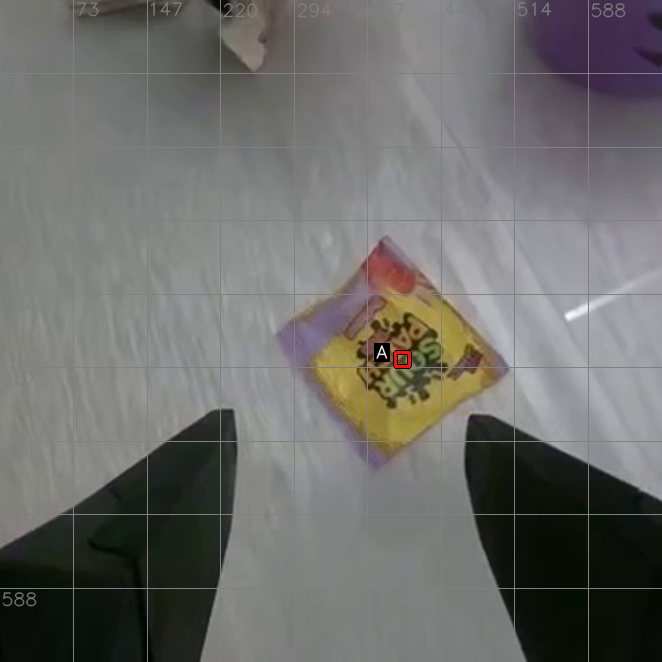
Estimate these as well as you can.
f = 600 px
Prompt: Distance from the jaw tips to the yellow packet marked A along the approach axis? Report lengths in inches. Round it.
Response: 6

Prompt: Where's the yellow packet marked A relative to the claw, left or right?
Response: right

